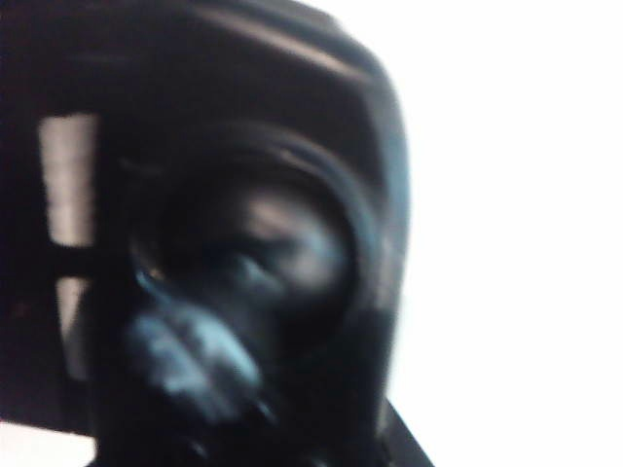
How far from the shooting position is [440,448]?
11.7 cm

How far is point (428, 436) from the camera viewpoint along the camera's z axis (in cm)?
11.6
